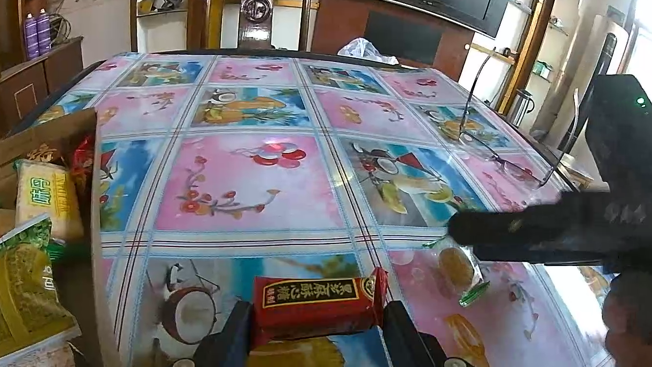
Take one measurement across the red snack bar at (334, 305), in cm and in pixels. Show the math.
Real size ≈ 5.1 cm
Edges: (254, 312), (384, 301)
Apparent size = √((384 - 254)² + (312 - 301)²) = 130 px
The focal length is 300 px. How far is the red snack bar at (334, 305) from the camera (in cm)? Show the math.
Distance from the camera = focal length × real size / apparent size = 300 × 5.1 / 130 = 11.8 cm
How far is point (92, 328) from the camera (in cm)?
11.6
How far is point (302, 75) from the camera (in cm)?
43.4
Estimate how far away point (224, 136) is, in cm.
26.4
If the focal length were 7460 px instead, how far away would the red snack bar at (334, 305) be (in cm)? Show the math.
Distance from the camera = focal length × real size / apparent size = 7460 × 5.1 / 130 = 292.7 cm
